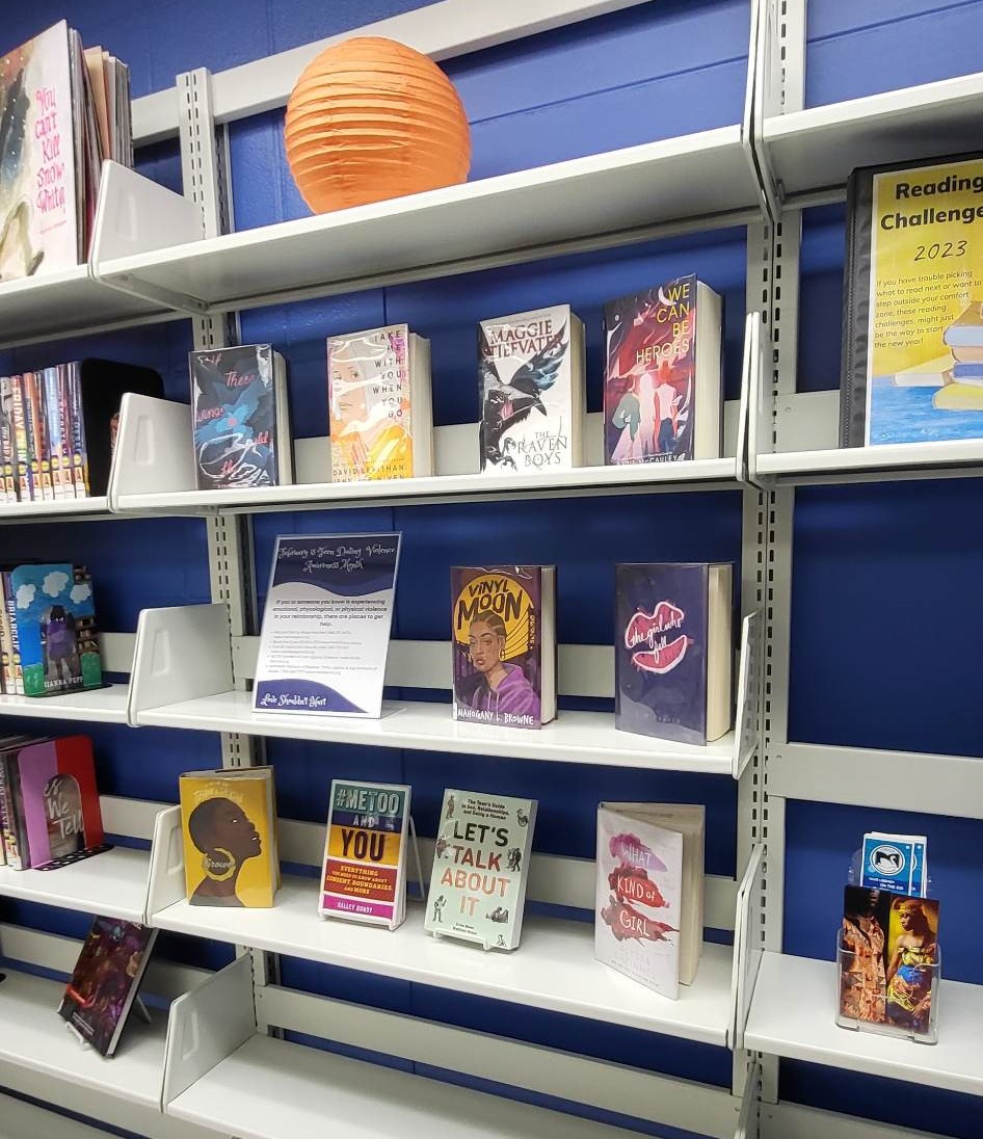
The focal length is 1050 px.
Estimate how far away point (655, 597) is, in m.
1.25
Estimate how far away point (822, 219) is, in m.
1.29
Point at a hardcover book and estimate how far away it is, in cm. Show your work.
Position in the image: (649, 892)
Edges: (644, 803), (659, 992)
Size in the image = √((659 - 644)² + (992 - 803)²) = 190 px
Actual size ≈ 23.4 cm
Depth = focal length · actual size / size in the image = 1050 · 23.4 / 190 = 129.3 cm
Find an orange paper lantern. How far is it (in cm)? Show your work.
Position in the image: (374, 126)
Edges: (285, 137), (465, 116)
Size in the image = √((465 - 285)² + (137 - 116)²) = 181 px
Actual size ≈ 22.0 cm
Depth = focal length · actual size / size in the image = 1050 · 22.0 / 181 = 127.6 cm
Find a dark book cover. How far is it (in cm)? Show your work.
Position in the image: (649, 374)
Edges: (642, 460), (661, 285)
Size in the image = √((661 - 642)² + (460 - 285)²) = 176 px
Actual size ≈ 20.8 cm
Depth = focal length · actual size / size in the image = 1050 · 20.8 / 176 = 124.1 cm
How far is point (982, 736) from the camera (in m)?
1.26
